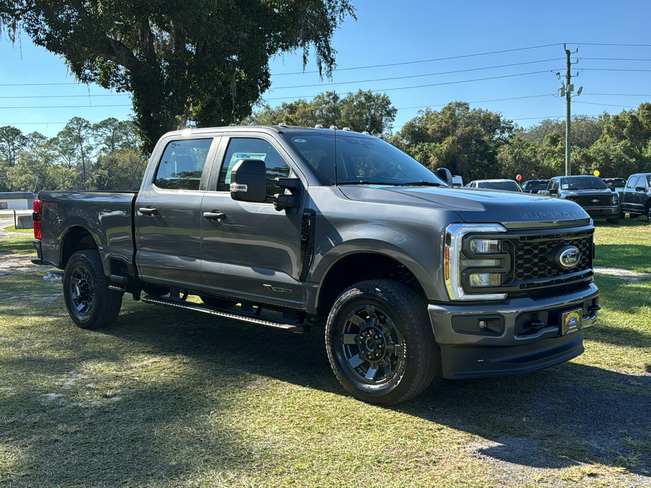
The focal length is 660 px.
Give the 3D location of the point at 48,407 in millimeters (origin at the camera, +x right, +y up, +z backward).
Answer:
(-1946, -1147, -4643)

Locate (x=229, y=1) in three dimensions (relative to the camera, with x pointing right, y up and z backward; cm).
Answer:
(-235, 591, -1610)

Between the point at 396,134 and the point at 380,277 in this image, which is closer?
the point at 380,277

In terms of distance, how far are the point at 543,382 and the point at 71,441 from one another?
344 cm

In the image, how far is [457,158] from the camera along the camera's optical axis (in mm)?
58256

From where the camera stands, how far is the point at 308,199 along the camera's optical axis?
5.03 meters

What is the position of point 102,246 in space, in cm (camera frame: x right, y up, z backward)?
(-232, -3, -686)

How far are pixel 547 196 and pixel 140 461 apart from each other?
3497mm

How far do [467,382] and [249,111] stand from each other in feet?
54.0

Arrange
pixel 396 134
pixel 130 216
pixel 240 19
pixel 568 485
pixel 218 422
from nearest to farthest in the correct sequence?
pixel 568 485
pixel 218 422
pixel 130 216
pixel 240 19
pixel 396 134

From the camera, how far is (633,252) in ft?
43.5

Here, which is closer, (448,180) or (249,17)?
(448,180)

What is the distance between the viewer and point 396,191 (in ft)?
15.6

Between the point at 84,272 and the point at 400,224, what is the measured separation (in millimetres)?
4126

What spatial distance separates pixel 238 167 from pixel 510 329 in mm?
2245

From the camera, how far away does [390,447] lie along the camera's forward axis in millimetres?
3890

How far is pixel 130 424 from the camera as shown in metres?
4.28

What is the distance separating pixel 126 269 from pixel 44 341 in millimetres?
1101

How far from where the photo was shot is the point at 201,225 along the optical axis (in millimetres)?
5773

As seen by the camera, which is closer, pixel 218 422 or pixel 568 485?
pixel 568 485

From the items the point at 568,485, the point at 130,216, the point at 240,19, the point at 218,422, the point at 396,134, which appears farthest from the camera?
the point at 396,134

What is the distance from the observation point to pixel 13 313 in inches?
326

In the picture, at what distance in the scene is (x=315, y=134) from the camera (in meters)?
5.70
